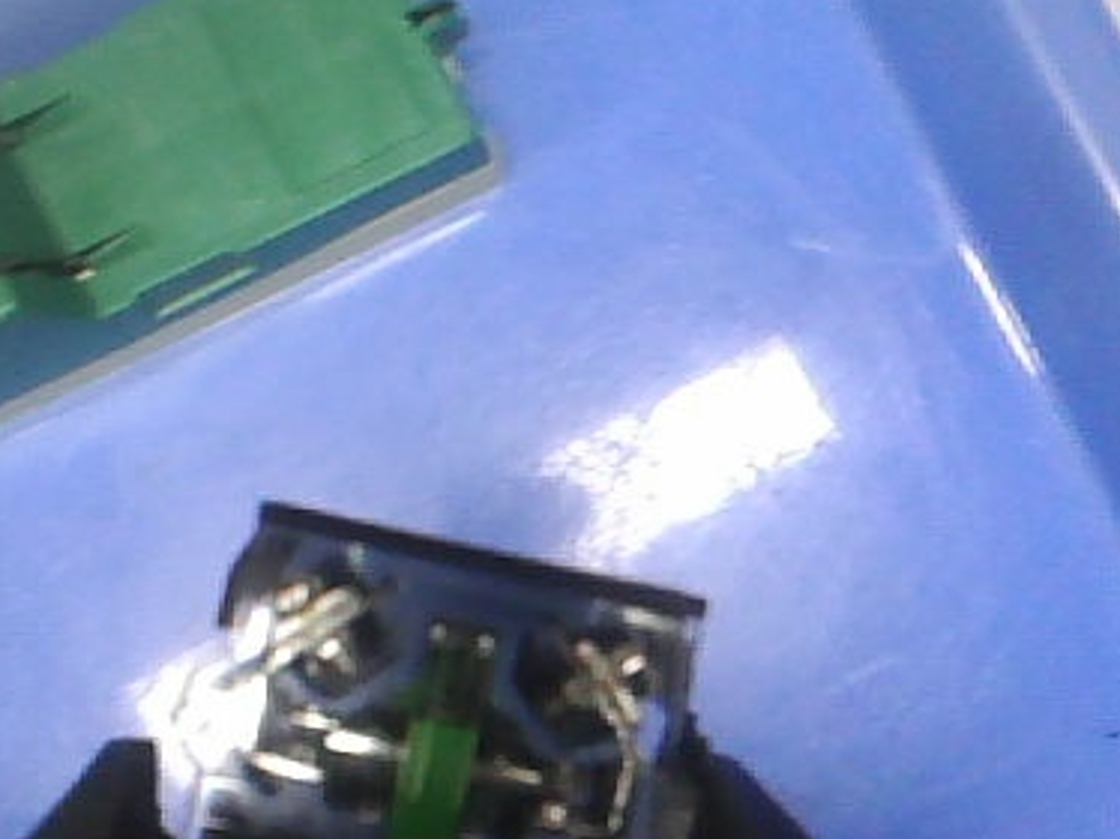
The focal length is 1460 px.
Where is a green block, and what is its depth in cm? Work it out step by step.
Pixel: (133, 184)
Edges: (74, 51), (188, 325)
Apparent span = sqrt((188 - 74)^2 + (325 - 51)^2) = 297 px
True span: about 4.6 cm
Distance = focal length * true span / apparent span = 1460 * 4.6 / 297 = 22.6 cm
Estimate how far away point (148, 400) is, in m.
0.260
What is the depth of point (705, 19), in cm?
25.5
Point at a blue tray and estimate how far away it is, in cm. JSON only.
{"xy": [845, 319], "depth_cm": 25.2}
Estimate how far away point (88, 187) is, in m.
0.227
